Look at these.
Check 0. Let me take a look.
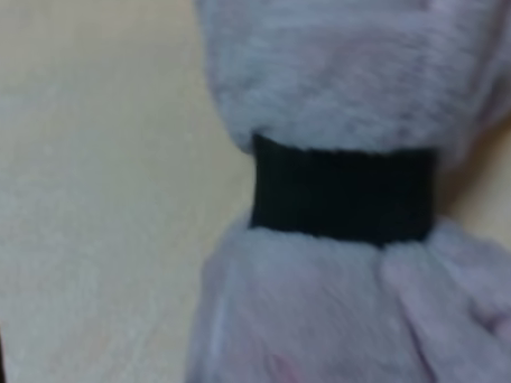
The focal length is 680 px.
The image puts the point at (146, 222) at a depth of 259 millimetres.
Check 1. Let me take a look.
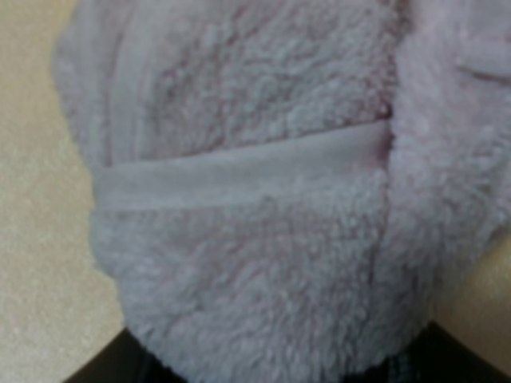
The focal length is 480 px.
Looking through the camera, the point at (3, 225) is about 154 millimetres away.
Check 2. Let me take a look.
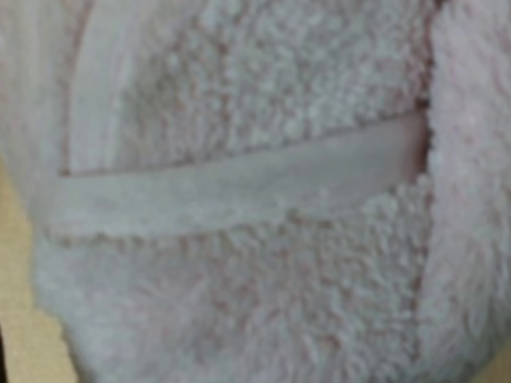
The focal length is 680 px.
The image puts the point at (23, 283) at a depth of 155 millimetres.
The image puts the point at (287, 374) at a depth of 73 millimetres.
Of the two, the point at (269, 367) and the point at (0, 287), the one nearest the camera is the point at (269, 367).
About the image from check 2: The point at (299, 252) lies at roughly 72 millimetres from the camera.
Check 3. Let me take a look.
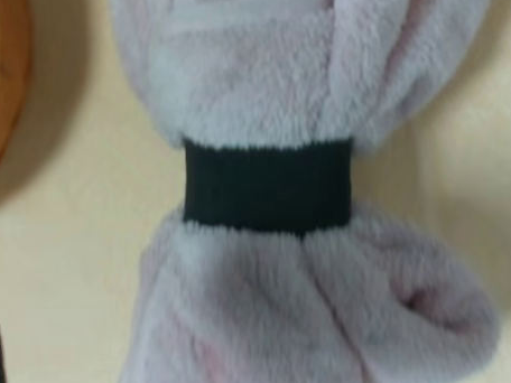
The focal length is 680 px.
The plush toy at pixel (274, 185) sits 173 millimetres from the camera.
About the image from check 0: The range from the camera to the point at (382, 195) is 178 millimetres.
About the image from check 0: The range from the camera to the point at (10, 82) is 261 millimetres.
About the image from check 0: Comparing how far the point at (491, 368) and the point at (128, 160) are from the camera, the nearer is the point at (491, 368).
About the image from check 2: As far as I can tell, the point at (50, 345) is 158 millimetres from the camera.
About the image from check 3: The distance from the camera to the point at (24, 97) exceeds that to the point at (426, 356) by 40 millimetres.
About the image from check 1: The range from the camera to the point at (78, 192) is 148 millimetres.
